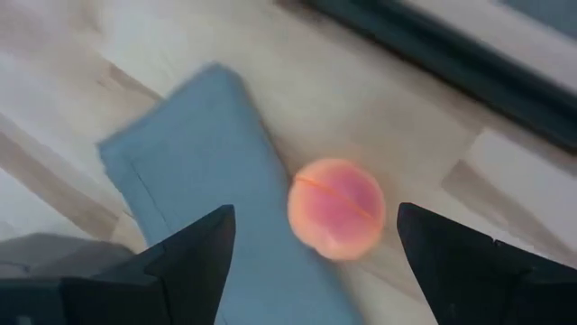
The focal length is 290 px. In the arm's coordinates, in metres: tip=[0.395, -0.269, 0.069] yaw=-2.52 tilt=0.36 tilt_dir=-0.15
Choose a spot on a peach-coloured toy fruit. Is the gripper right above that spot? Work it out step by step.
Peach-coloured toy fruit: pixel (335, 195)
Spot straight below the gripper: (329, 194)
Gap right in the image ≈ 0.004 m
Gap up in the image ≈ 0.000 m
Image right, in the arm's axes = (cos(yaw), sin(yaw)) = (cos(-2.52), sin(-2.52)) = (-0.813, -0.582)
Image up, in the arm's axes = (-sin(yaw), cos(yaw)) = (0.582, -0.813)
Move = gap right × image right + gap up × image up = 0.004 × (-0.813, -0.582) + 0.000 × (0.582, -0.813) = (-0.003, -0.002) m
Goal = tip + move = (0.395, -0.269) + (-0.003, -0.002) = (0.392, -0.271) m
Distance to move = √((-0.003)² + (-0.002)²) = 0.004 m
Lined up (within 0.02 m)? 0.004 < 0.02, so yes
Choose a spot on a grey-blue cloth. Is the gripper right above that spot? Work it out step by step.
Grey-blue cloth: pixel (191, 161)
Spot straight below the gripper: (329, 194)
Gap right in the image ≈ -0.092 m
Gap up in the image ≈ 0.011 m
Image right, in the arm's axes = (cos(yaw), sin(yaw)) = (cos(-2.52), sin(-2.52)) = (-0.813, -0.582)
Image up, in the arm's axes = (-sin(yaw), cos(yaw)) = (0.582, -0.813)
Move = gap right × image right + gap up × image up = -0.092 × (-0.813, -0.582) + 0.011 × (0.582, -0.813) = (0.081, 0.045) m
Goal = tip + move = (0.395, -0.269) + (0.081, 0.045) = (0.476, -0.224) m
Distance to move = √(0.081² + 0.045²) = 0.093 m
Lined up (within 0.02 m)? 0.093 ≥ 0.02, so no
